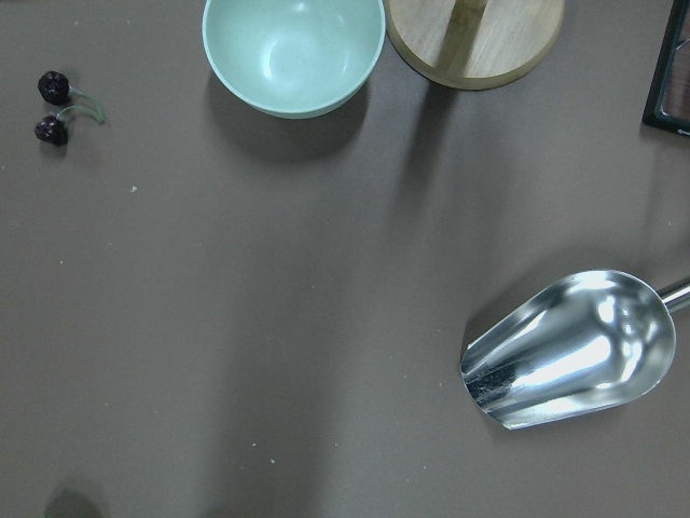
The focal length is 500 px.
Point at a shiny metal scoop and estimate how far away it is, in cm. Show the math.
Position in the image: (588, 345)
Endpoints: (562, 279), (595, 410)
Size in the image = √((595 − 562)² + (410 − 279)²) = 135 px
True size ≈ 9.9 cm
Distance = focal length × true size / size in the image = 500 × 9.9 / 135 = 36.7 cm
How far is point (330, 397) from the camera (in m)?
0.393
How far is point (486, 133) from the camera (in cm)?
41.0
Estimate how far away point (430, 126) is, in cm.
41.2
